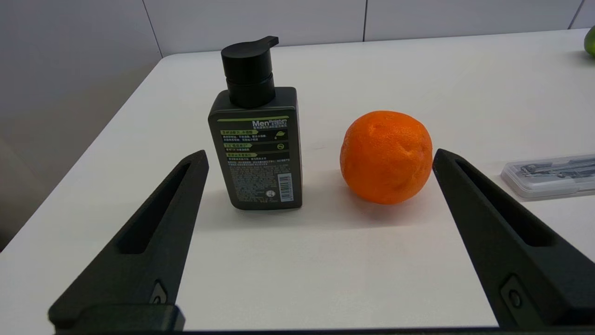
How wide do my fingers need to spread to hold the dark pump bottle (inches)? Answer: 2.5 inches
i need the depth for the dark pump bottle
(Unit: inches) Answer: 8.2 inches
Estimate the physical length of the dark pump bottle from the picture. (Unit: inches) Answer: 5.4 inches
